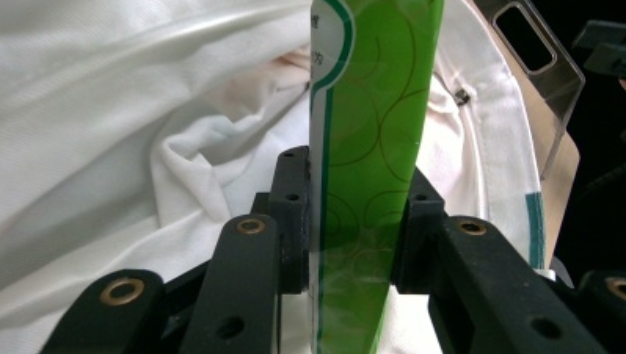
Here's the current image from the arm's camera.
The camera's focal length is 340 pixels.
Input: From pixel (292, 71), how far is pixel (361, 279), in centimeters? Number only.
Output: 16.1
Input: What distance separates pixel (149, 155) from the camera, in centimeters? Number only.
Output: 14.6
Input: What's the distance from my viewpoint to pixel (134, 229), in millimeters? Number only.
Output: 142
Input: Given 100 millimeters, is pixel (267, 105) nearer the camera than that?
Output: no
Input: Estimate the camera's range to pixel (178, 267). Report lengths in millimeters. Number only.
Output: 143
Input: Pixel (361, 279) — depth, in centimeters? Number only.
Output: 8.9
